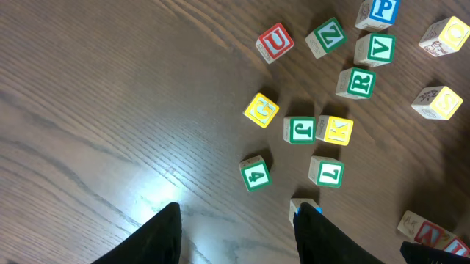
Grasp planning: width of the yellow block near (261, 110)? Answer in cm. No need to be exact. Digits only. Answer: 3
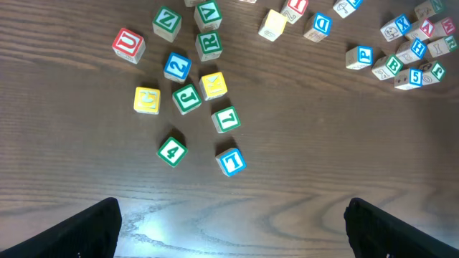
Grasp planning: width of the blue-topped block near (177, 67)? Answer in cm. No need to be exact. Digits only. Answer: 3
